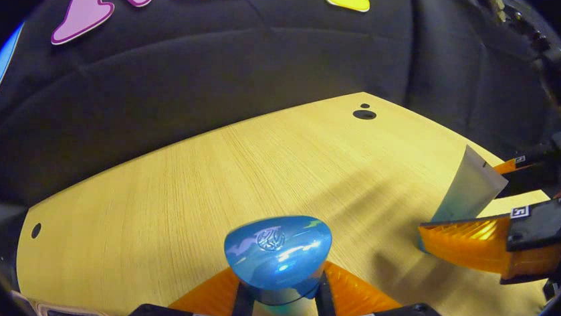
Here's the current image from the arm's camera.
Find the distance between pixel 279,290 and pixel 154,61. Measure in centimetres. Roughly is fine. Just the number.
40
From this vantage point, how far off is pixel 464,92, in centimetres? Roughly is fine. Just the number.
50
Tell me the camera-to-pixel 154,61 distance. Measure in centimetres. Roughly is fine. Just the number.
29
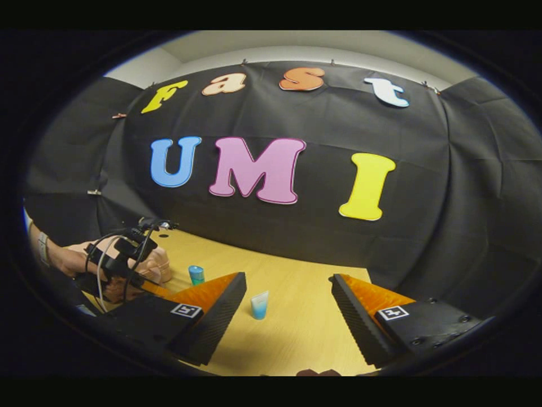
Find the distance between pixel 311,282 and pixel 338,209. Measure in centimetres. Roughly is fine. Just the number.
32
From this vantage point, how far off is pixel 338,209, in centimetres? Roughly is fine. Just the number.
59
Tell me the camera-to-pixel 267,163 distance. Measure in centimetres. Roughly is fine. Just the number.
64
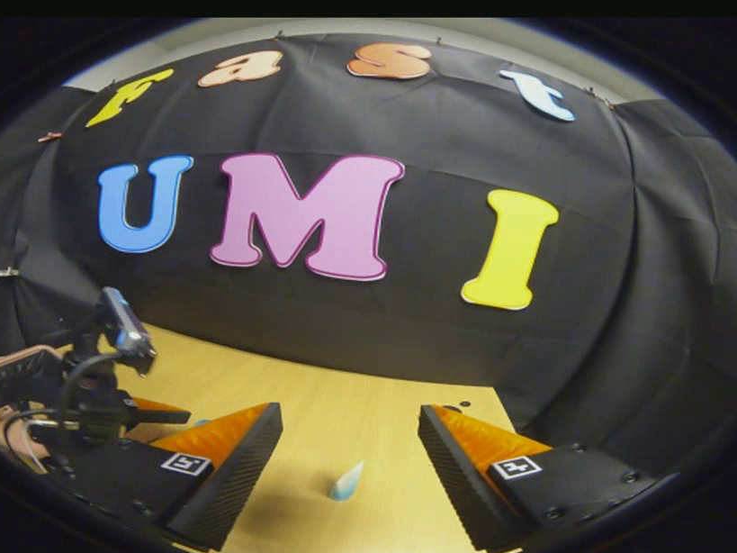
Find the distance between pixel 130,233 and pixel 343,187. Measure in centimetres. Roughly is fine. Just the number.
62
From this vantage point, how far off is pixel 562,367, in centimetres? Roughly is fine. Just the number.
56
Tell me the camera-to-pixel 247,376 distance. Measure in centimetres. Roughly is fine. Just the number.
54
